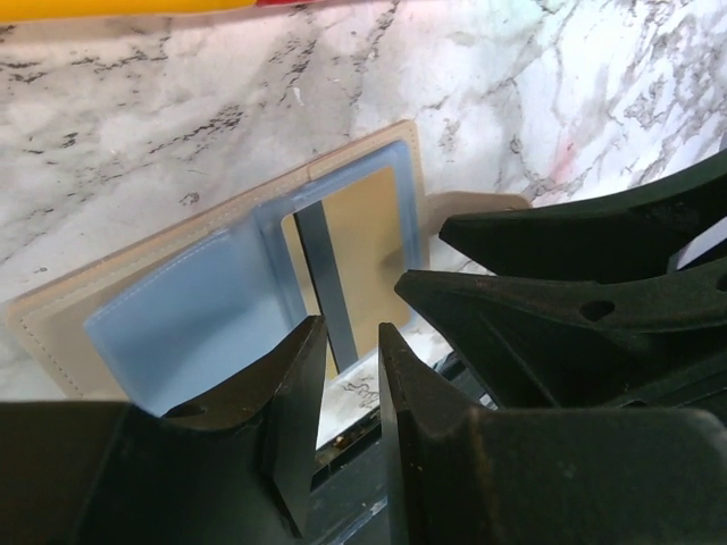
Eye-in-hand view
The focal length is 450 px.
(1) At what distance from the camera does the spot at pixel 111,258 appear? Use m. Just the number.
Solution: 0.131
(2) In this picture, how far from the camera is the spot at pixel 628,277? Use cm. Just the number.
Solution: 17.8
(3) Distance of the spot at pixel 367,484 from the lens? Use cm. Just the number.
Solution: 28.5
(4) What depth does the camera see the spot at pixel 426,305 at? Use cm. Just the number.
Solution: 17.7
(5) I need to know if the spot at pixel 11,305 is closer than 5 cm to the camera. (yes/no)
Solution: No
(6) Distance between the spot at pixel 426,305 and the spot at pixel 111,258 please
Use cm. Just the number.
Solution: 11.1
